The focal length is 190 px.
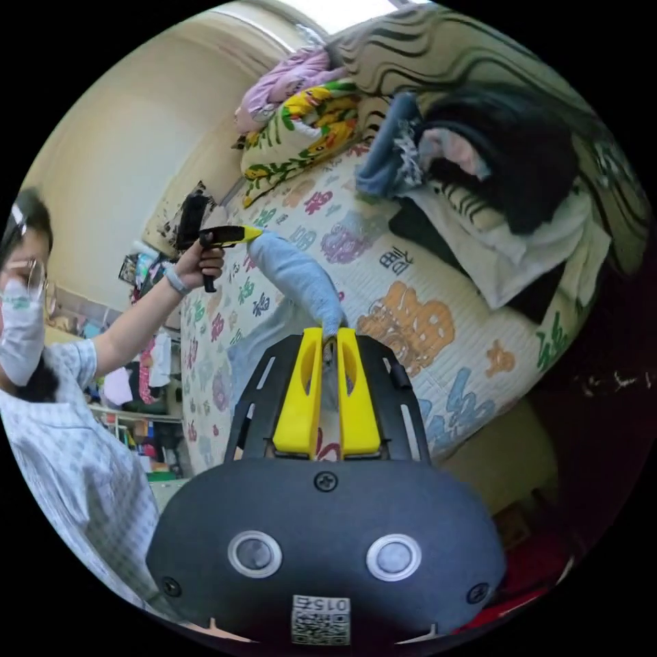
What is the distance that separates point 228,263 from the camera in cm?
92.7

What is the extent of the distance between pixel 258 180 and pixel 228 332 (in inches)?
39.15

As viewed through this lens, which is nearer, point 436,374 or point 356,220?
point 436,374

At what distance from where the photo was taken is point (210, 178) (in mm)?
1279

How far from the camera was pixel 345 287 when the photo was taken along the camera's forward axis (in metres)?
0.455

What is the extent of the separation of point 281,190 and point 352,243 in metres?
0.728

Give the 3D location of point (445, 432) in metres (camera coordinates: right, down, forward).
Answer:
(0.216, 0.181, 0.282)

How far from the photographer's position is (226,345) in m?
0.708

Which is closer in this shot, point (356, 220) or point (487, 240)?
point (487, 240)

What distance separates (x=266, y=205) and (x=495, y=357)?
1162 mm

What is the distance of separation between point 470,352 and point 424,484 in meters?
0.326

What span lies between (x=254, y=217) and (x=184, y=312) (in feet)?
2.912

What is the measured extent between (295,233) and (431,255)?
1.583 ft

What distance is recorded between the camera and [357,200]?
0.528m

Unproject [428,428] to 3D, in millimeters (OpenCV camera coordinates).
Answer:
(179, 167, 286)

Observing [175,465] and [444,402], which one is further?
[175,465]

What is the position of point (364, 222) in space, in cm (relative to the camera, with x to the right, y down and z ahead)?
(10.7, -31.2, 48.7)

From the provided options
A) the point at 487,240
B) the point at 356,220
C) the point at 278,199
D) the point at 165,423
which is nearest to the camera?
the point at 487,240

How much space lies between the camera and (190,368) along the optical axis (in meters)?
0.902

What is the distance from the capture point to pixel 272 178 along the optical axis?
0.906 m

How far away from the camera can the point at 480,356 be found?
0.269 m

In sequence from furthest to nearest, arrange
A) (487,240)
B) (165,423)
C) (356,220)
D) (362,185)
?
(165,423) → (356,220) → (362,185) → (487,240)

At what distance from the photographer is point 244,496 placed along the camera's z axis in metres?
0.039
